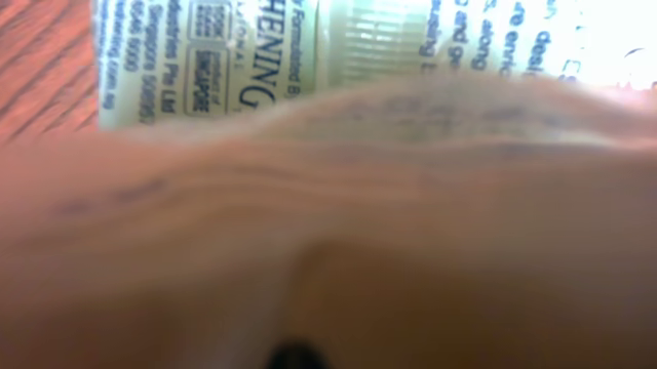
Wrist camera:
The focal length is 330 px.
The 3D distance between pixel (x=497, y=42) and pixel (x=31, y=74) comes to 176 mm.
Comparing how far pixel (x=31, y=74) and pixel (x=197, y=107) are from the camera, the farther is pixel (x=31, y=74).
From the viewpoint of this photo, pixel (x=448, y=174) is 114 mm away.
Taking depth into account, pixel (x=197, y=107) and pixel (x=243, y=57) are 21 mm apart.
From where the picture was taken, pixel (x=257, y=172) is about 107 mm away.
